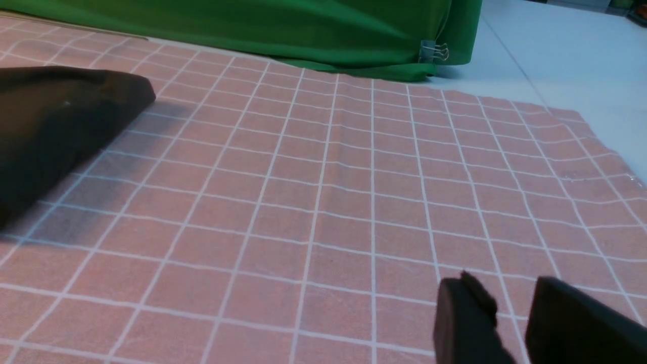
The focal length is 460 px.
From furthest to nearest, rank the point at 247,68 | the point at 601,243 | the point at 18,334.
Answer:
the point at 247,68 > the point at 601,243 > the point at 18,334

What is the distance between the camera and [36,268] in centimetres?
30.0

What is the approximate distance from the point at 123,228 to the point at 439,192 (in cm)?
26.9

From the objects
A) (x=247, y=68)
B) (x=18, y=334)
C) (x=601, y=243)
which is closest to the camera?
(x=18, y=334)

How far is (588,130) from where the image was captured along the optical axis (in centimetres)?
58.4

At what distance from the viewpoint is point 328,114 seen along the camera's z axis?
0.537 meters

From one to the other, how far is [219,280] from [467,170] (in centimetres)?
27.9

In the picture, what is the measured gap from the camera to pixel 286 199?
39.0cm

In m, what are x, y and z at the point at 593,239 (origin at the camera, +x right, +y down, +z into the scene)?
(0.221, 0.042, 0.393)

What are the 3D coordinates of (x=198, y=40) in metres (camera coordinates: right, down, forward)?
(-0.188, -0.209, 0.644)

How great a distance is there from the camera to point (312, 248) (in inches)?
13.54

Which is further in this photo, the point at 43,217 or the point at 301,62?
the point at 301,62

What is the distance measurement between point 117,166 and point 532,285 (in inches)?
13.94

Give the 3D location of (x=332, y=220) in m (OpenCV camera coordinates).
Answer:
(-0.001, 0.025, 0.375)

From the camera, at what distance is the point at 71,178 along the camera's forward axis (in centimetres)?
38.0

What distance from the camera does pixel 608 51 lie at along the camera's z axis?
913mm

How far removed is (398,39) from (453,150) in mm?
231

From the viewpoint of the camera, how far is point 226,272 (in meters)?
0.315

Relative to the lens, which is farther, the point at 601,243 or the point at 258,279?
the point at 601,243

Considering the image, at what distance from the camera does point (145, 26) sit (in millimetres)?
635

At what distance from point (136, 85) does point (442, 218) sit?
12.48 inches

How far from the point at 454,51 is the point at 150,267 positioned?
0.551 m

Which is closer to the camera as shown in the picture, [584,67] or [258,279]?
[258,279]
